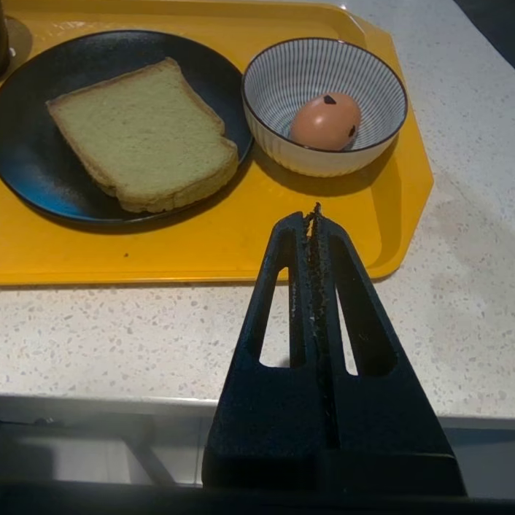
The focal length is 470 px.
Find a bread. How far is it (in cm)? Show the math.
Pixel: (143, 135)
Edges: (88, 172), (206, 105)
Span in the image = √((206 - 88)² + (172 - 105)²) = 136 px
Physical span ≈ 10.2 cm
Distance = focal length × physical span / span in the image = 470 × 10.2 / 136 = 35.2 cm
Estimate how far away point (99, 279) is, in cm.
30.5
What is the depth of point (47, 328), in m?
0.30
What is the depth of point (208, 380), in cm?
29.1
